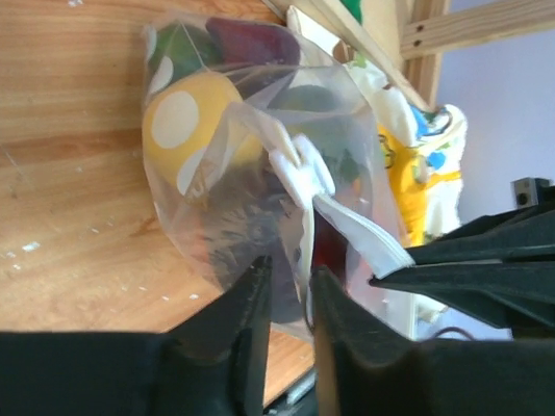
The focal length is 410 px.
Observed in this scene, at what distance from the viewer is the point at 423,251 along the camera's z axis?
144 millimetres

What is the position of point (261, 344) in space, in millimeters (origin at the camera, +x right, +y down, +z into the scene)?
(-4, 32, 95)

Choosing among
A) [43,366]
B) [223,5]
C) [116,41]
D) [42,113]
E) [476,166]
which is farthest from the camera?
[476,166]

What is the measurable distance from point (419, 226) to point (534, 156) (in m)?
0.290

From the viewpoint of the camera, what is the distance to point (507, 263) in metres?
0.136

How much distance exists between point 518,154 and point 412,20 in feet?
0.877

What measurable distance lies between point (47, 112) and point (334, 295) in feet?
0.732

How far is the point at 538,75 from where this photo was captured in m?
0.591

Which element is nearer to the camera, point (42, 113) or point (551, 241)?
point (551, 241)

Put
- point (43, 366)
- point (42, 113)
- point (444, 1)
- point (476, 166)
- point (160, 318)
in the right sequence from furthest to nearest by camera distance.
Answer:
point (476, 166) > point (444, 1) > point (160, 318) > point (42, 113) > point (43, 366)

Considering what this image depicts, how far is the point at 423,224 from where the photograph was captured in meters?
0.485

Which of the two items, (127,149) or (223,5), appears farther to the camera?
(223,5)

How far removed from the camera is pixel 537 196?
0.183 metres

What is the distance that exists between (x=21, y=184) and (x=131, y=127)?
0.263ft

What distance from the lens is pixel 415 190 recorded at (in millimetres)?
469

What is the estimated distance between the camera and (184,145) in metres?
0.183

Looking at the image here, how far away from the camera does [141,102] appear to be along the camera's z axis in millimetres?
292

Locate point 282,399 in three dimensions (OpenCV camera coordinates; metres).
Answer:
(0.005, 0.198, 0.411)

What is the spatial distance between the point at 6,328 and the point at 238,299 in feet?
0.659

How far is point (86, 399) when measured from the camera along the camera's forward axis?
1.21 inches

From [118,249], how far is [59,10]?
0.501 ft

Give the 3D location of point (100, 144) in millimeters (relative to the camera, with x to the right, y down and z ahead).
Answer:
(-116, -42, 272)

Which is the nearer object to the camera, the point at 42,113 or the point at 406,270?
the point at 406,270
